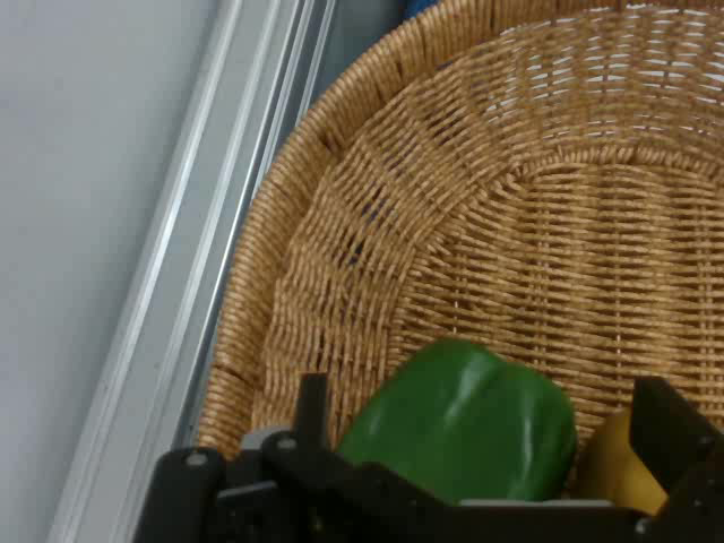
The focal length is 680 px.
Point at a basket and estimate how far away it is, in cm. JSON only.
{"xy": [501, 183], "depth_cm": 30.5}
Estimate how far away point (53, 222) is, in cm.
38.1
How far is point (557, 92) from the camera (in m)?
0.291
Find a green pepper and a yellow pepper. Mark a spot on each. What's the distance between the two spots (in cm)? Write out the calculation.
Green pepper: pixel (471, 424), depth ≈ 22.1 cm
Yellow pepper: pixel (609, 453), depth ≈ 22.2 cm
Offset across the image ≈ 4.5 cm
Depth offset = 22.2 - 22.1 = 0.1 cm
Distance = √(offset across the image² + depth offset²) = √(4.5² + 0.1²) = 4.5 cm
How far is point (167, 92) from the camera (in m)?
0.459
